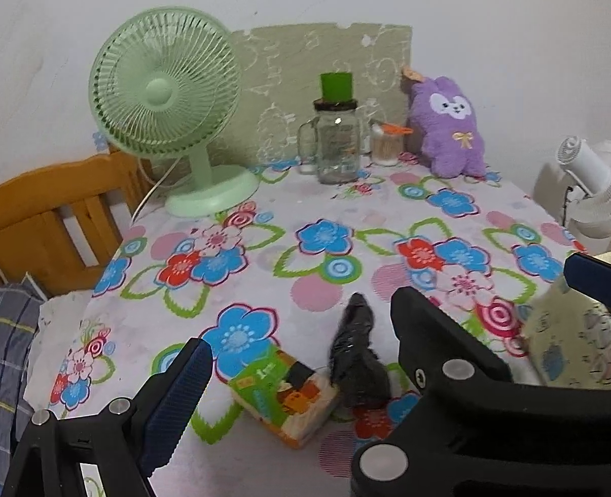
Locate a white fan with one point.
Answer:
(600, 187)

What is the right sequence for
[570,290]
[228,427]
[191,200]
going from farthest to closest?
[191,200] → [228,427] → [570,290]

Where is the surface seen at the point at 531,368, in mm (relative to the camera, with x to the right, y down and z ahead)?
(202, 108, 212)

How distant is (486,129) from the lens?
62.7 cm

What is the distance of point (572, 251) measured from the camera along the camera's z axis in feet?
1.08

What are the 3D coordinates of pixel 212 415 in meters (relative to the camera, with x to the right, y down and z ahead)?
(-0.077, 0.134, 0.220)

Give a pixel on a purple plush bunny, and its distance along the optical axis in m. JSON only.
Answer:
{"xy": [448, 126], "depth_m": 0.501}

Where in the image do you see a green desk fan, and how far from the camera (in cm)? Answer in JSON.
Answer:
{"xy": [169, 105], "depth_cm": 33.9}

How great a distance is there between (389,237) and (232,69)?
0.988 ft

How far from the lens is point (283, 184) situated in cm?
54.6

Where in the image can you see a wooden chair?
(42, 217)

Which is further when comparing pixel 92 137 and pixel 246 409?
pixel 92 137

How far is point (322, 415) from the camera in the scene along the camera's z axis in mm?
199

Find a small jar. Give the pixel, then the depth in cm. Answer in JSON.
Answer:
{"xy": [384, 143], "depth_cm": 55.7}

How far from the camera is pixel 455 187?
49.6cm

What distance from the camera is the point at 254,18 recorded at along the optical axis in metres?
0.46

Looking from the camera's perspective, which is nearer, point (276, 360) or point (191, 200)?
point (276, 360)

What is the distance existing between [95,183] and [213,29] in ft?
1.46

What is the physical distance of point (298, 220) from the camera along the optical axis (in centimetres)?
44.2

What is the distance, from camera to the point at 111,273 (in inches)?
15.11

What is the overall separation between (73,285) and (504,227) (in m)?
1.01

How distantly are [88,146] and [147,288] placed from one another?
44.2cm

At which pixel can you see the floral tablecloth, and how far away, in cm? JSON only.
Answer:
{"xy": [321, 227], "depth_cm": 42.0}
